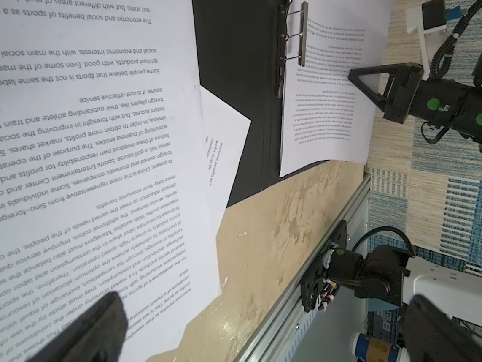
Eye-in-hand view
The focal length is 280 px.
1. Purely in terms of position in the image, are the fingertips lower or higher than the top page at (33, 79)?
Lower.
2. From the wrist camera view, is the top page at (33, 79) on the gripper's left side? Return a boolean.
True
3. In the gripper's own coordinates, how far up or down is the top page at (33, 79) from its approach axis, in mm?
50mm up.
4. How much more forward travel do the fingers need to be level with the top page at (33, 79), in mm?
91mm.
